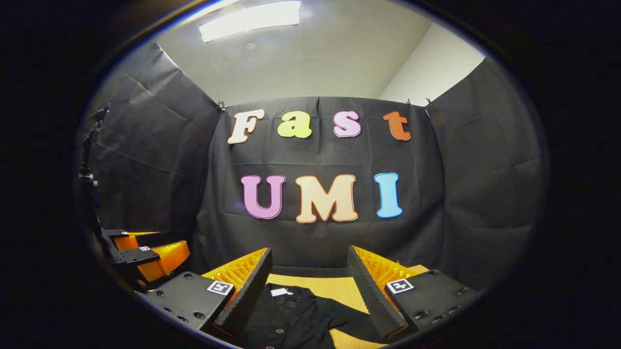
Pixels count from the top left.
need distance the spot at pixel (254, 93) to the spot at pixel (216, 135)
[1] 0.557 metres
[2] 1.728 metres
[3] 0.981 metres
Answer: [2]
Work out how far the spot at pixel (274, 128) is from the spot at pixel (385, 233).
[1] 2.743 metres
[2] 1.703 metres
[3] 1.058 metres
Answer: [3]
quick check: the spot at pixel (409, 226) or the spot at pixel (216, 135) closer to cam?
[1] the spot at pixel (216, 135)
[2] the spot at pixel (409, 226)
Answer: [2]
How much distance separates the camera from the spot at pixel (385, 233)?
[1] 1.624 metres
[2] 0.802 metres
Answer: [2]
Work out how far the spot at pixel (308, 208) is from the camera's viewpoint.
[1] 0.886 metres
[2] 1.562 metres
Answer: [1]
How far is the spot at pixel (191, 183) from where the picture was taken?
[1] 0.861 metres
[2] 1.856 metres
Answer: [1]
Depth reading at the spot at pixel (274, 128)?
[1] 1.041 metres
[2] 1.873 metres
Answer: [1]
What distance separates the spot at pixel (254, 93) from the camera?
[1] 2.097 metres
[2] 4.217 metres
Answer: [1]
